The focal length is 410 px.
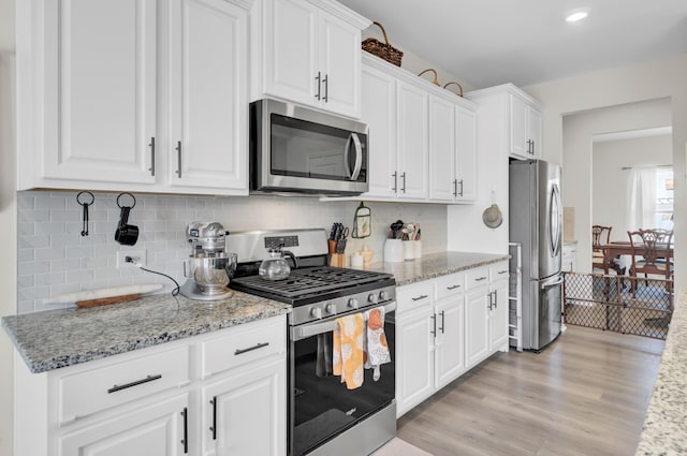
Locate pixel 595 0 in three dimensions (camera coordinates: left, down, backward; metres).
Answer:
(-1.70, -1.53, -2.76)

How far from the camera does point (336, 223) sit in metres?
2.77

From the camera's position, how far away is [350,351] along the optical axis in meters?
1.92

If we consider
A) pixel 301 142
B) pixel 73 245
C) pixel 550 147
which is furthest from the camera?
pixel 550 147

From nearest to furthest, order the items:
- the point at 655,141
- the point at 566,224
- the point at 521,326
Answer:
the point at 521,326 < the point at 566,224 < the point at 655,141

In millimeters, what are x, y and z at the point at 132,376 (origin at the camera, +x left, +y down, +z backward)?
(646, 454, -1252)

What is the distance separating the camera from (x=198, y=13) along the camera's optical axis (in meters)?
1.74

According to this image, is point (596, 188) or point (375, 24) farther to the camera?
point (596, 188)

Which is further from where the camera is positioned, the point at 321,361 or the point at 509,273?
the point at 509,273

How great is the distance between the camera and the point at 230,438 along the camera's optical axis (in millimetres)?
1516

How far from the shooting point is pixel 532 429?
238 cm

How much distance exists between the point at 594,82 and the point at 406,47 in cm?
214

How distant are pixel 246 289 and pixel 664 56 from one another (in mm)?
4325

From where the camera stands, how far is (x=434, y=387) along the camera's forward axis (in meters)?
2.66

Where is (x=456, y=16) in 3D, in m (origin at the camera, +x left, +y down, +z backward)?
(-0.82, -1.52, -2.94)

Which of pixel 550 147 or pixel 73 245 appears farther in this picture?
pixel 550 147

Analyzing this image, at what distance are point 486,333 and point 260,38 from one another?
8.89 ft

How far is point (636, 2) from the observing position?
2.79 m

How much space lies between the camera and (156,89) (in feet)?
5.28

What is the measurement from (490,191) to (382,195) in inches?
60.0

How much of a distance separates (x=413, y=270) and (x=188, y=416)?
5.59 ft

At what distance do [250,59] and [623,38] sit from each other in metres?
3.18

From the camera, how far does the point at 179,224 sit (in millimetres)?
2004
